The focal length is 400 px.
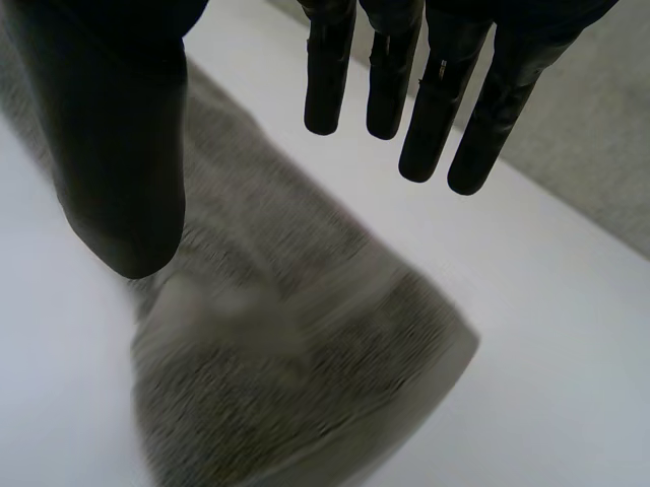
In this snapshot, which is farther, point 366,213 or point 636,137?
point 636,137

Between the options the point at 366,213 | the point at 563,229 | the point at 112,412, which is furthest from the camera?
the point at 563,229

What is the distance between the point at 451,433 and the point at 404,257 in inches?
5.73

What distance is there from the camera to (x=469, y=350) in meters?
0.284

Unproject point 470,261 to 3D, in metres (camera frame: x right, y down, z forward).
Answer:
(0.138, 0.020, 0.369)

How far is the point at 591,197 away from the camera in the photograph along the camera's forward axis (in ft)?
1.878

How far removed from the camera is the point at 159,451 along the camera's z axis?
0.559ft

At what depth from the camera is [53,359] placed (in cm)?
17.6

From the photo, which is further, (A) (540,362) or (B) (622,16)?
(B) (622,16)

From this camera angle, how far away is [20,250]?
0.681 ft

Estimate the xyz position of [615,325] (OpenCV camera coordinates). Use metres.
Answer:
(0.285, 0.082, 0.383)

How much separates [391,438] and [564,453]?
0.121 meters

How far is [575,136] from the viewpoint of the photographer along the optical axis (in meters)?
0.557

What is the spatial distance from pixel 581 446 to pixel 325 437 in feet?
0.584

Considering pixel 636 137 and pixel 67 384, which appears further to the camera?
pixel 636 137

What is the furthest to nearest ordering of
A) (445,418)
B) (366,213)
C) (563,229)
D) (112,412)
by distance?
(563,229)
(366,213)
(445,418)
(112,412)

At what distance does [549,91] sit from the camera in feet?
1.818

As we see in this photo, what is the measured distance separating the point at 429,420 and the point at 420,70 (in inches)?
23.37

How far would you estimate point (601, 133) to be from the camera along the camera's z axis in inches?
21.10

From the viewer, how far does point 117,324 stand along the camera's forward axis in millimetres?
199

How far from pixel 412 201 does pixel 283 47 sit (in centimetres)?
37.8

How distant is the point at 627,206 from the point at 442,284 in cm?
40.3

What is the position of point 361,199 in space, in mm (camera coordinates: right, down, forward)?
(37, -39, 379)
